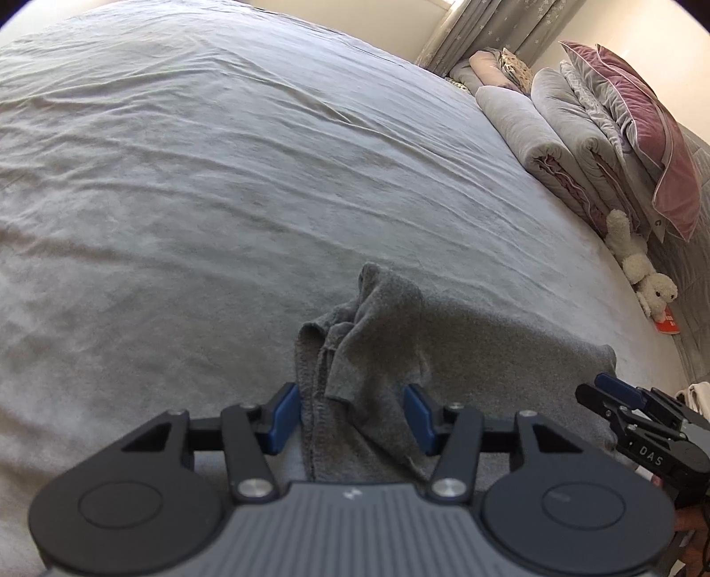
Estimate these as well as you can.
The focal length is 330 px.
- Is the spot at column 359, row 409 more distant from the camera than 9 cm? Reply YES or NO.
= YES
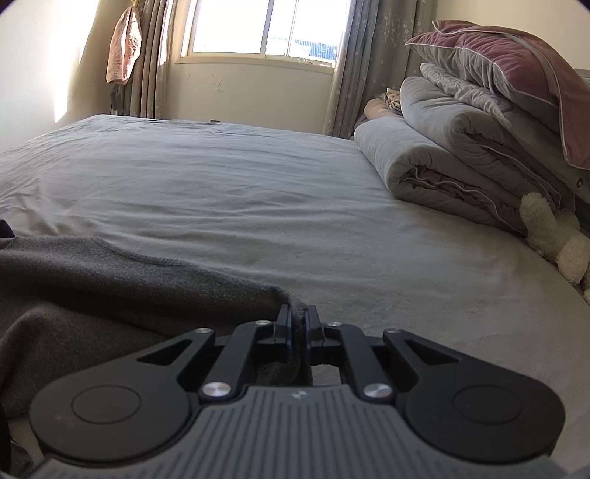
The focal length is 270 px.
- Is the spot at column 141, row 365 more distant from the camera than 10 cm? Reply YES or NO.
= NO
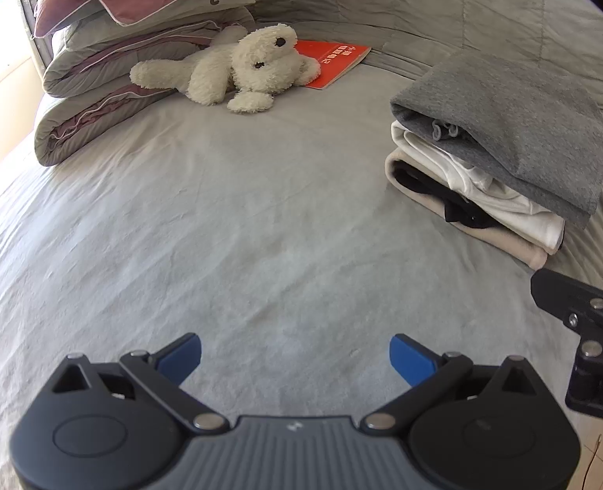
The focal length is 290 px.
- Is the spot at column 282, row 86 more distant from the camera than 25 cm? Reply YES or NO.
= YES
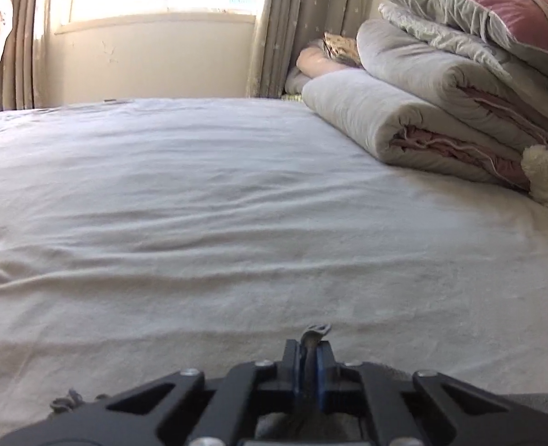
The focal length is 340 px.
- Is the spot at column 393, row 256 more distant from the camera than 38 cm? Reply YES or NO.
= NO
